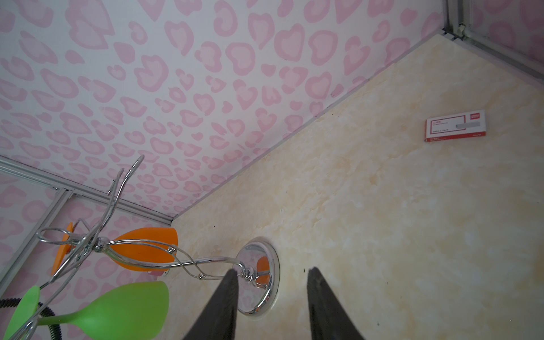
Seen from the camera, the spot at (111, 118) lies further off than the spot at (323, 265) by about 8 inches.
The spot at (488, 195) sits 10 inches from the camera.
The real-world distance between the spot at (459, 66) and the spot at (323, 265) is approximately 17 inches.
Of the spot at (278, 23) and the spot at (87, 154), the one in front from the camera's view is the spot at (278, 23).
